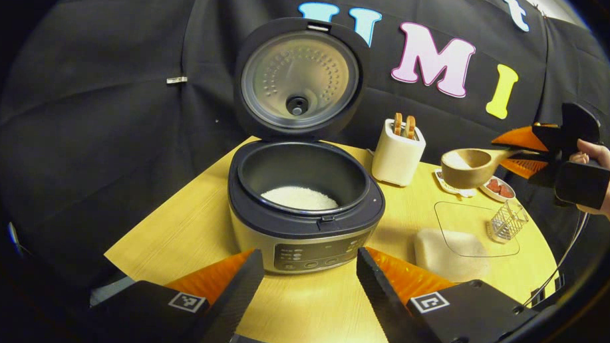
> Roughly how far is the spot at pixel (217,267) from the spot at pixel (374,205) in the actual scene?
About 231 millimeters, straight-line.
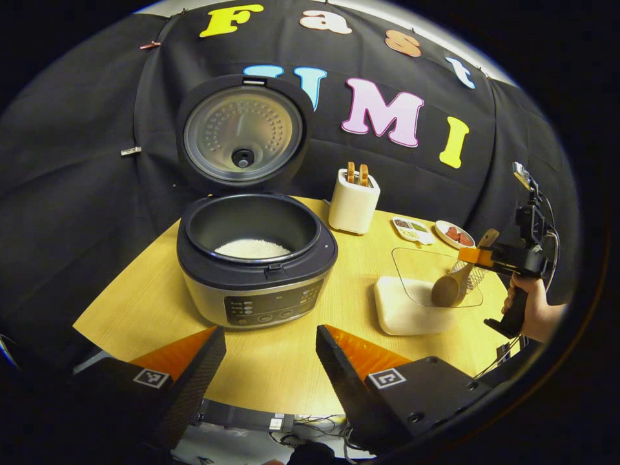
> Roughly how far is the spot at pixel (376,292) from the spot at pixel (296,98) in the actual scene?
About 422 millimeters, straight-line.
